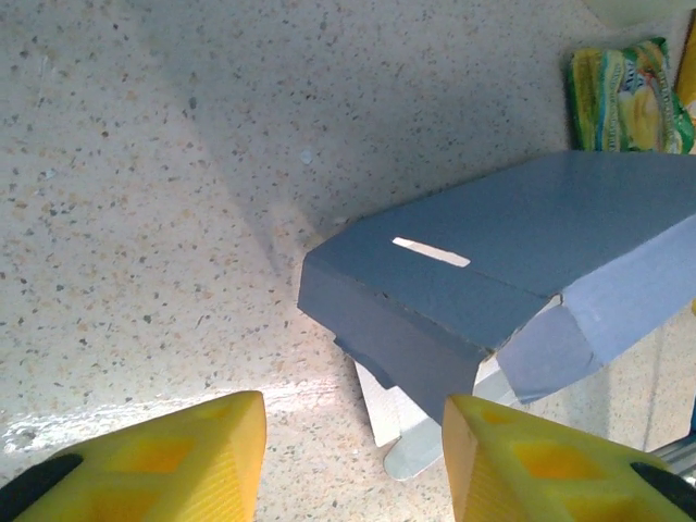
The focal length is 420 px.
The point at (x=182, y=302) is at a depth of 209 millimeters.
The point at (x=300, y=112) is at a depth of 229 millimeters.
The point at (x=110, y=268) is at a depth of 191 millimeters.
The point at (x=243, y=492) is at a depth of 78 millimeters.
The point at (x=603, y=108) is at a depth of 340 millimeters.
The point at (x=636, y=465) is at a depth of 61 millimeters.
